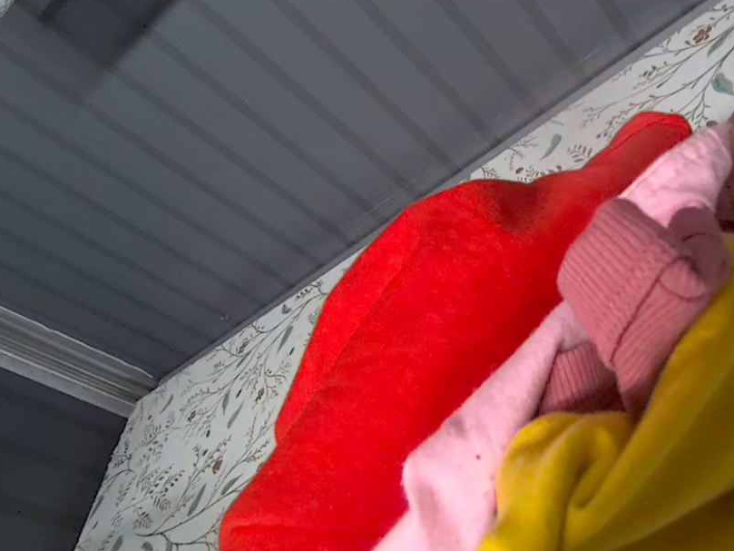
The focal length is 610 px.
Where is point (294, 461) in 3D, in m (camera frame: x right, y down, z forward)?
(-0.025, 0.071, 0.273)

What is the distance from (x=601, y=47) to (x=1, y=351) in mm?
827

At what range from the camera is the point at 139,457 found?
2.850ft

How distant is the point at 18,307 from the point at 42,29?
419mm

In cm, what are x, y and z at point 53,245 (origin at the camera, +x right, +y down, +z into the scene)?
(-34.4, -3.6, 84.3)

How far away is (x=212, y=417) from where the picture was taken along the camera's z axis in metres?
0.767

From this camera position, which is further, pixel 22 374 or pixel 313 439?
pixel 22 374

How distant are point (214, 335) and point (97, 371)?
0.570ft

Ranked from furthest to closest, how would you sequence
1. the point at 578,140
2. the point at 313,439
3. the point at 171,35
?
the point at 171,35 → the point at 578,140 → the point at 313,439

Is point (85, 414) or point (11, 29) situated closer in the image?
point (11, 29)

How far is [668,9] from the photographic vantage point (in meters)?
0.492

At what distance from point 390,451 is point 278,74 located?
1.467 feet

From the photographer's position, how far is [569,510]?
88 millimetres

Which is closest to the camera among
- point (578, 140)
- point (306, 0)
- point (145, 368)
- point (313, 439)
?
point (313, 439)

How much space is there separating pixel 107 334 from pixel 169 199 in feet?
0.936

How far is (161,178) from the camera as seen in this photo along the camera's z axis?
2.420 ft

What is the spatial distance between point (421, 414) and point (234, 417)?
0.505 metres

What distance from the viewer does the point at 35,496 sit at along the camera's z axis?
2.994 ft

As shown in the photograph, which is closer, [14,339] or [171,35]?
[171,35]

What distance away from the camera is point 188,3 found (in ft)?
1.907

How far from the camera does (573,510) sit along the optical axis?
8.7cm

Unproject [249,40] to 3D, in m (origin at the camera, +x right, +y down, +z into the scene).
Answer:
(-0.097, -0.202, 0.597)

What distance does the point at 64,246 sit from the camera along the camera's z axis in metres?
0.841
